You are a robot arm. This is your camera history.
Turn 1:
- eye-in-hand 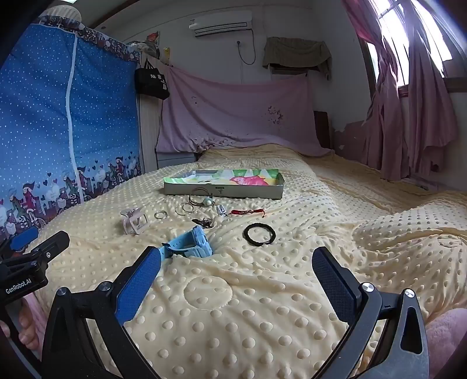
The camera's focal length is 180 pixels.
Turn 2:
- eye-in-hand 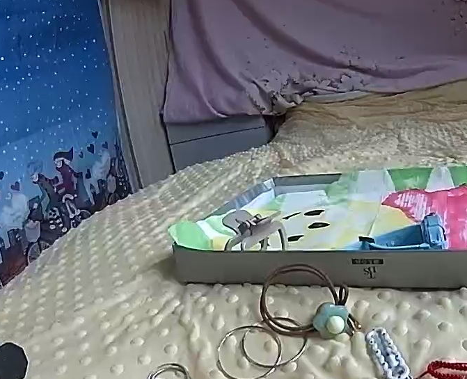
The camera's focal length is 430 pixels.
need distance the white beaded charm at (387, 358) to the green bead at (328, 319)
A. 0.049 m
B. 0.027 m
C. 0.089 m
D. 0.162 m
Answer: A
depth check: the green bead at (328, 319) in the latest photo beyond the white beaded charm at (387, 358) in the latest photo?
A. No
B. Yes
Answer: B
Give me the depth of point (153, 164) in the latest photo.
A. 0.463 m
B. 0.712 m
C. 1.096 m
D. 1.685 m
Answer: D
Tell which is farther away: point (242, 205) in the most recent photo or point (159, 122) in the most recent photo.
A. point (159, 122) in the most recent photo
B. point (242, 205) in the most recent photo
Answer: A
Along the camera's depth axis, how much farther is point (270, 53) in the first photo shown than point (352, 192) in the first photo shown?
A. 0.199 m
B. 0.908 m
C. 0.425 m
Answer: B
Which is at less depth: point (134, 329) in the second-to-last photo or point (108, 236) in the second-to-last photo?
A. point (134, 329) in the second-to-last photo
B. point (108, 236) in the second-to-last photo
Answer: A
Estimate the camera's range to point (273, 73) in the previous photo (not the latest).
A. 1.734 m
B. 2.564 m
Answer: A
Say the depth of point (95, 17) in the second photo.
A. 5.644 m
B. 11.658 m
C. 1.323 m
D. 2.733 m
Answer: C
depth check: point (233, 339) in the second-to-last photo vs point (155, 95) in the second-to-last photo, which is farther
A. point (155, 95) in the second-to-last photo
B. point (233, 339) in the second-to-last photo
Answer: A
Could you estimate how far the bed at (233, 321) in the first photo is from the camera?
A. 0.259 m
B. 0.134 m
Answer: B
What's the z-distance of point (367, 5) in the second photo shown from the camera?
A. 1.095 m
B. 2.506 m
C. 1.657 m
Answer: C
